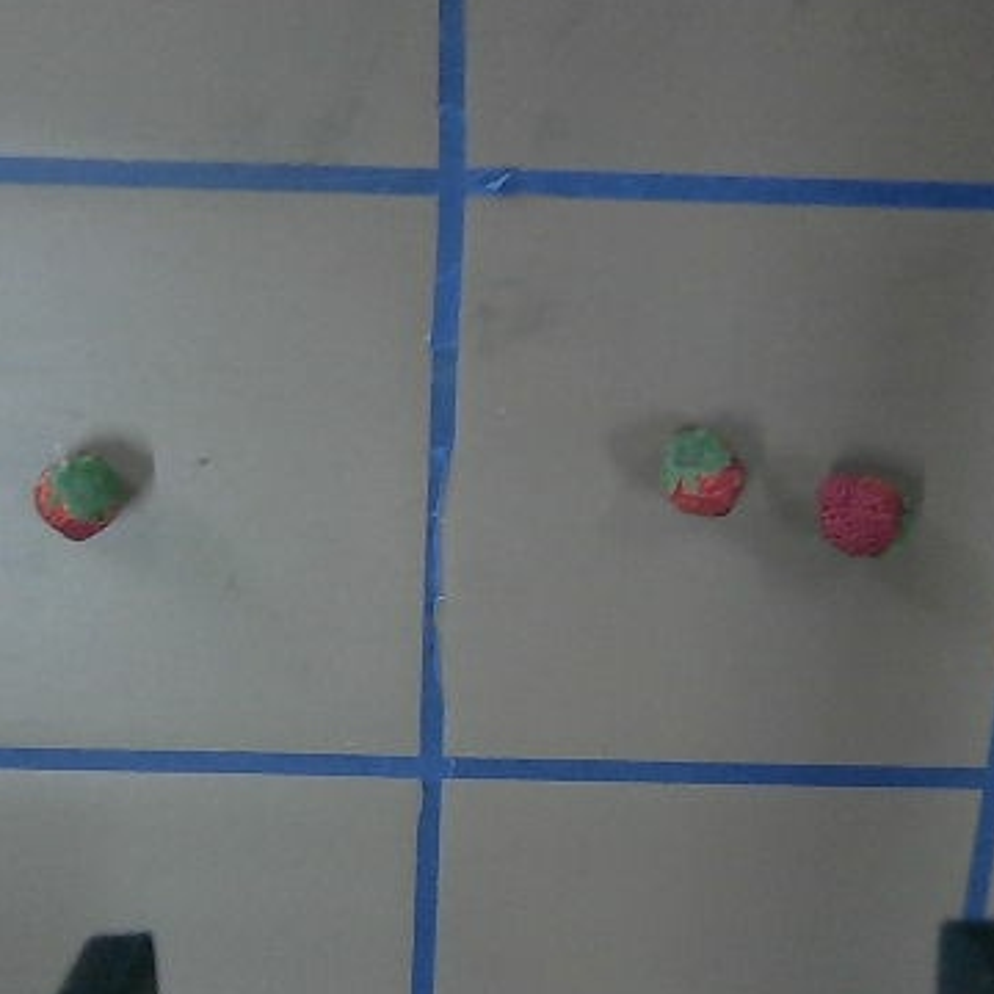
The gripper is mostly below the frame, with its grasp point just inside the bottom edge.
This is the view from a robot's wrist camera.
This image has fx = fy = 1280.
Operator: what's the side-to-side gap from the fingers to the plump red strawberry @ (860, 506)
Robot: right 141 mm
Operator: In the wrist cam, what up/down offset separates the end effector's pointing axis from the plump red strawberry @ (860, 506)?
Robot: up 21 mm
Operator: How far does the plump red strawberry @ (860, 506) lie from the point of view of this shot?
Robot: 481 mm
